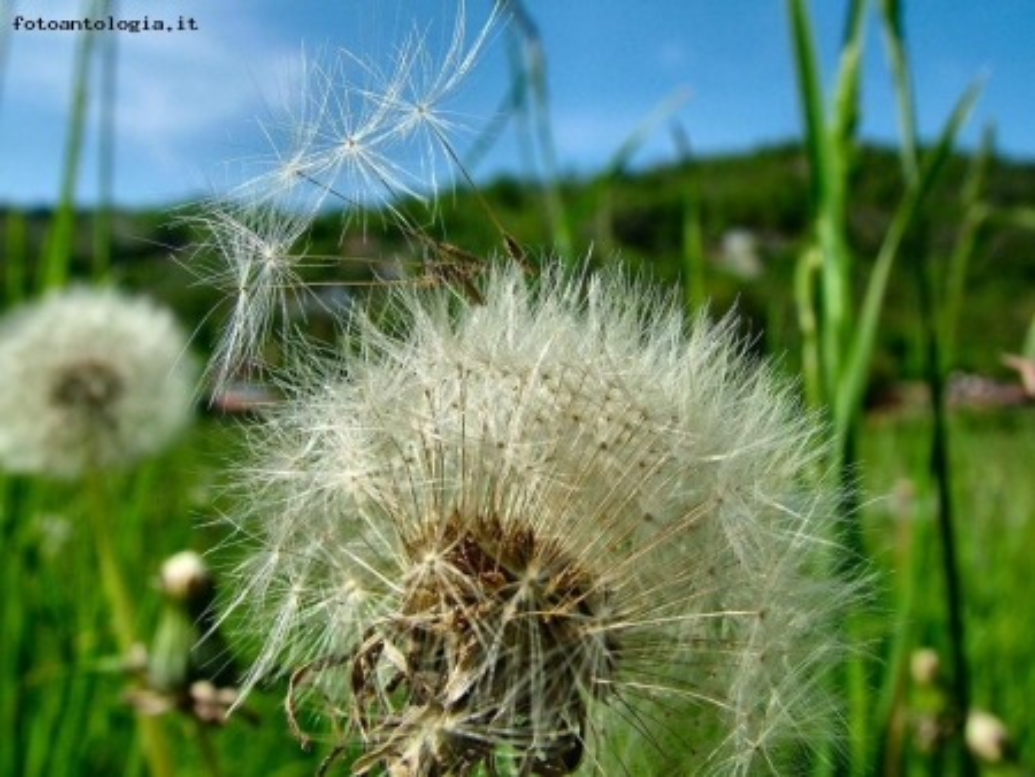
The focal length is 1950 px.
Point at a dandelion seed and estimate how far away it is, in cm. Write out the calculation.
Location: (249, 277)
Edge pixels: (219, 391), (258, 203)
Apparent size = sqrt((258 - 219)^2 + (391 - 203)^2) = 192 px
True size: about 1.2 cm
Depth = focal length * true size / apparent size = 1950 * 1.2 / 192 = 12.2 cm
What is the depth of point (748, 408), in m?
0.122
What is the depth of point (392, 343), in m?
0.125
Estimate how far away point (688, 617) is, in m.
0.116
